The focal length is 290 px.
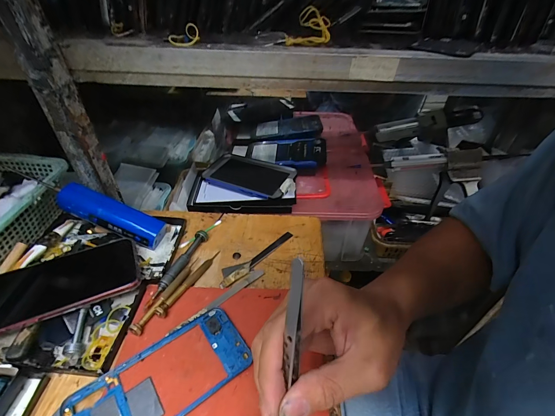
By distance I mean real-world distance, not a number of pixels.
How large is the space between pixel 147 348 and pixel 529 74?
1.568 ft

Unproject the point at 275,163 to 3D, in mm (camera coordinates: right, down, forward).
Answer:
(-3, -82, 544)

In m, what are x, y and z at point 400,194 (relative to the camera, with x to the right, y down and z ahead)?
(0.280, -0.030, 0.664)

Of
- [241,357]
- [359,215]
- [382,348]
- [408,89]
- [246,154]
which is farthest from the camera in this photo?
[246,154]

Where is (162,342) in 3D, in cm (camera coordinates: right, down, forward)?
(-11.6, 13.6, 29.7)

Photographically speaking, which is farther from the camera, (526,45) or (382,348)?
(526,45)

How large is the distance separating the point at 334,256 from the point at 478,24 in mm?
421

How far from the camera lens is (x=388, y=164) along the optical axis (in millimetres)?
562

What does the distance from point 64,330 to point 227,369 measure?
7.05 inches

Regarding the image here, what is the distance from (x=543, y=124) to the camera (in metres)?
0.55

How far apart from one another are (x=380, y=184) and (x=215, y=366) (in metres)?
0.47

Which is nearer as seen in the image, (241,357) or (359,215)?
(241,357)

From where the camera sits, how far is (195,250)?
0.40 metres

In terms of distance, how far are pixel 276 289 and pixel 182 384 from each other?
0.14 metres

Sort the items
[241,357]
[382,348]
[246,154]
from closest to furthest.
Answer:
[382,348]
[241,357]
[246,154]

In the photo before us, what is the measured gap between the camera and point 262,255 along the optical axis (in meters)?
0.39

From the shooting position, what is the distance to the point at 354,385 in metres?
0.18

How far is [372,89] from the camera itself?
0.32 metres

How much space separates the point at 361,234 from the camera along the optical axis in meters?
0.55

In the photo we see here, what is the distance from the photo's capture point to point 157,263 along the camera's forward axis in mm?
375

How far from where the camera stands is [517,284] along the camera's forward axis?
27.6cm

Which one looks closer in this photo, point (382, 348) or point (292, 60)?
point (382, 348)

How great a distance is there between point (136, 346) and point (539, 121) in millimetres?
745
